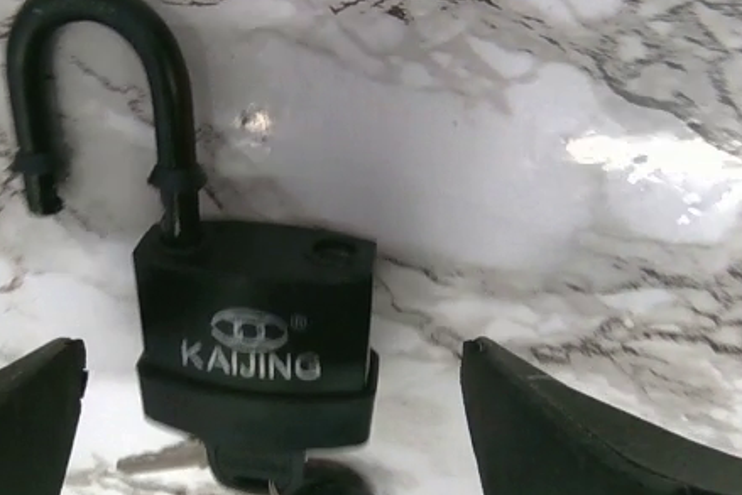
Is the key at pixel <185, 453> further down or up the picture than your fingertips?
down
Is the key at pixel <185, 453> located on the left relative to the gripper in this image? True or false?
true
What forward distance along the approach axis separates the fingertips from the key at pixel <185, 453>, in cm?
0.6 cm
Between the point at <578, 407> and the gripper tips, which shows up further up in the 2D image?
the gripper tips
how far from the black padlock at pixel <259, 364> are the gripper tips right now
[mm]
5 mm
